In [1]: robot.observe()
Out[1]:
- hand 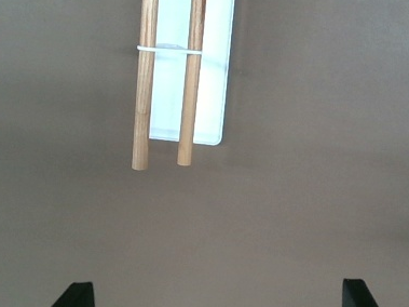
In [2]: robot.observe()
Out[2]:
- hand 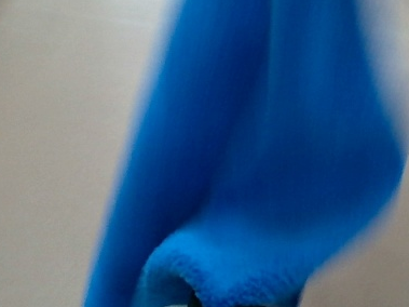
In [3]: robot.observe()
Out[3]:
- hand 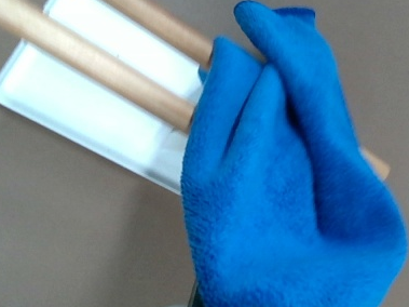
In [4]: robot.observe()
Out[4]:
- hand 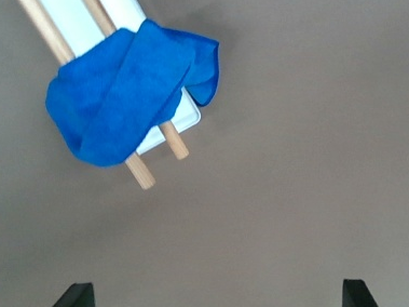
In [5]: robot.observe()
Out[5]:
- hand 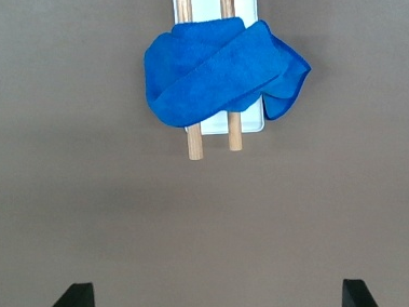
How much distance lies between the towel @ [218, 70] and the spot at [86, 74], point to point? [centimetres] Approximately 23.6 centimeters.
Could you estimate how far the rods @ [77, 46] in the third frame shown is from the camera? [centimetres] Approximately 17.8 centimeters.
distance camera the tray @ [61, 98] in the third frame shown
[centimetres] Approximately 30.5 centimeters.
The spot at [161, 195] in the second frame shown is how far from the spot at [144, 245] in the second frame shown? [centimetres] Approximately 2.0 centimeters.
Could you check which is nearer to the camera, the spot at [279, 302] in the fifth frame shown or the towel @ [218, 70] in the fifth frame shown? The towel @ [218, 70] in the fifth frame shown.
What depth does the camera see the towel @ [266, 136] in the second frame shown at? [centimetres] Approximately 12.3 centimeters.
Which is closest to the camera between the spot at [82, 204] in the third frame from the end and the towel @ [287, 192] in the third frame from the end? The towel @ [287, 192] in the third frame from the end.
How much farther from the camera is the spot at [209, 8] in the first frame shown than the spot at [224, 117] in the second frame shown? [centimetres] 37.5 centimeters.
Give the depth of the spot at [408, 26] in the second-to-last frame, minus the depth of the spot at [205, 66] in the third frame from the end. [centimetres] 28.9 centimeters.
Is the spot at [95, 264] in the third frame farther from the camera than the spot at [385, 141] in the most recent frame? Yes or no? No.
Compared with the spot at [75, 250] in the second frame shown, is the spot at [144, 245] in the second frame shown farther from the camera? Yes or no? No.
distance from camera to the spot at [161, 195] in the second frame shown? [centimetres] Approximately 13.7 centimeters.
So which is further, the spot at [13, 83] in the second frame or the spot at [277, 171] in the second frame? The spot at [13, 83] in the second frame.
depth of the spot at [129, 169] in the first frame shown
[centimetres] Approximately 56.5 centimeters.
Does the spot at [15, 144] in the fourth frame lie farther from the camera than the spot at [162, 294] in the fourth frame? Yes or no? No.
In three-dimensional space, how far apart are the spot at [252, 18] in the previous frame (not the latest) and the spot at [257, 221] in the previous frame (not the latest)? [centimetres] Approximately 27.5 centimeters.
